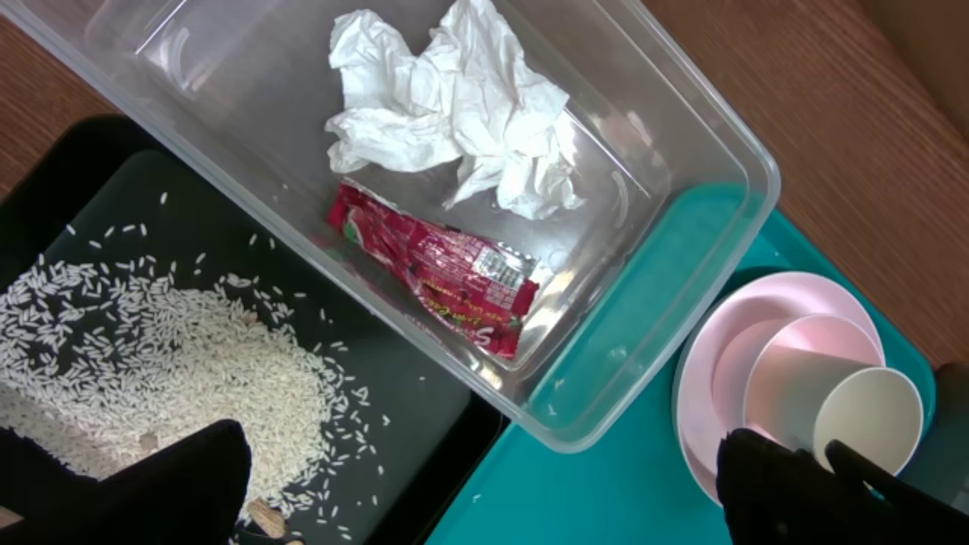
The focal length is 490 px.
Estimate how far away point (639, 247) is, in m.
0.336
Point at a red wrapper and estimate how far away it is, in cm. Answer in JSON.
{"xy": [462, 273], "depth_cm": 30.4}
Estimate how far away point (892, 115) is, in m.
0.398
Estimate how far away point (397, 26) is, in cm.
29.8
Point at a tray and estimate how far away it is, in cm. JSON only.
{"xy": [613, 494], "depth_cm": 35.5}
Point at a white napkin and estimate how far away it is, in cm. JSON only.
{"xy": [445, 105], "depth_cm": 26.2}
